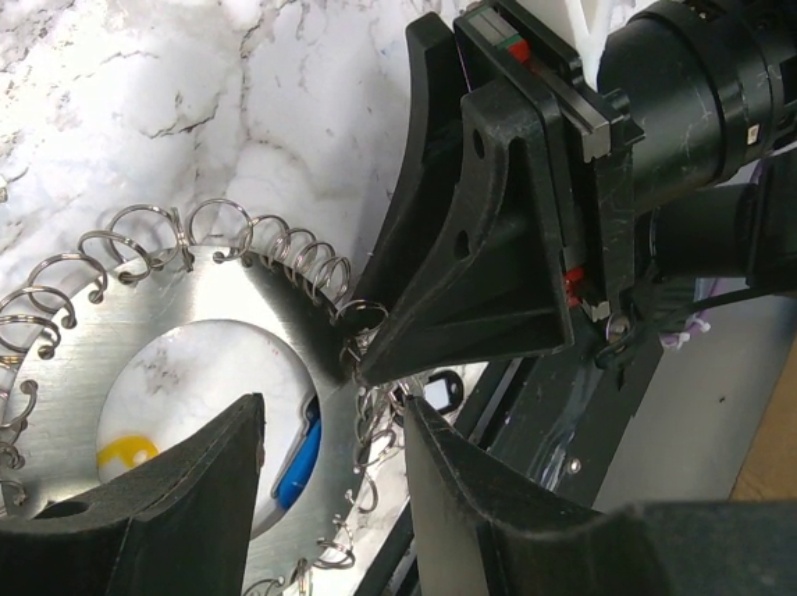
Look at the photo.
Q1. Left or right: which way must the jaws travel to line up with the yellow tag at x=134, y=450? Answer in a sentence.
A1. For the yellow tag at x=134, y=450, it's left.

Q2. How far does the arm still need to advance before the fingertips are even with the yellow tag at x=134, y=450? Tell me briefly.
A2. 1.1 cm more.

